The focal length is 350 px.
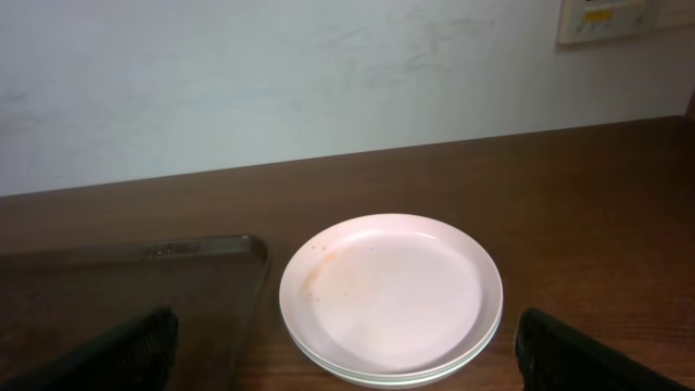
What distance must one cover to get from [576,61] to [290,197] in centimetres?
49.3

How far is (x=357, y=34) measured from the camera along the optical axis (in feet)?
1.748

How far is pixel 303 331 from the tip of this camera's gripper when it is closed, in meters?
0.207

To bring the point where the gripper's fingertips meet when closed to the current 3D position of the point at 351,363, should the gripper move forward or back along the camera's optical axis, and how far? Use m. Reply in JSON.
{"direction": "forward", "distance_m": 0.167}

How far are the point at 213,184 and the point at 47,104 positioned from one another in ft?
1.030

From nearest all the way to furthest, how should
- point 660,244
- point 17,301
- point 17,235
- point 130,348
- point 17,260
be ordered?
point 130,348 → point 660,244 → point 17,301 → point 17,260 → point 17,235

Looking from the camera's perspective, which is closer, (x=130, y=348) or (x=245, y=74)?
(x=130, y=348)

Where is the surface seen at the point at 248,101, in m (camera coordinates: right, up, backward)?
(-0.160, 0.154, -0.585)

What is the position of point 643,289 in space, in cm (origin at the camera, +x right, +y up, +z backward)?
(25.2, -8.0, -29.4)

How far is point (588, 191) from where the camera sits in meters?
0.428

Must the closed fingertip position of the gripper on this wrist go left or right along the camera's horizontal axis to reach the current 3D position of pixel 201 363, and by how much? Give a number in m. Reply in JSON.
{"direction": "left", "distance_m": 0.117}

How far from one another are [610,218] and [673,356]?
17.3 cm

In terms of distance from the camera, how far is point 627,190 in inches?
16.54

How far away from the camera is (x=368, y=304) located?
1.015 ft

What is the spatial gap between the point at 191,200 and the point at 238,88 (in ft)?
0.642

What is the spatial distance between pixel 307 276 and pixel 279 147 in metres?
0.338

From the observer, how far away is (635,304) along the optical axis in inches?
11.13

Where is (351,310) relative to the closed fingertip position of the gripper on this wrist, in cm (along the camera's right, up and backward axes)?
(0.6, -6.6, -21.1)

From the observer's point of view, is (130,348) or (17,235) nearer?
(130,348)

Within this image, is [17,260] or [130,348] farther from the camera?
[17,260]

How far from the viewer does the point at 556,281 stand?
1.027ft

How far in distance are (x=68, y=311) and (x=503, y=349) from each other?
1.364ft

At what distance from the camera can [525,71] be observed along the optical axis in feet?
1.828

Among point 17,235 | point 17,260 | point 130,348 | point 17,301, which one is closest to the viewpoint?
point 130,348

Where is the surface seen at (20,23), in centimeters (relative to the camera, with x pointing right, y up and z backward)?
(-49.0, 25.8, -52.9)

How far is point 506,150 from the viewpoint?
0.556 metres

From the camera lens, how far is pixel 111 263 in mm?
424
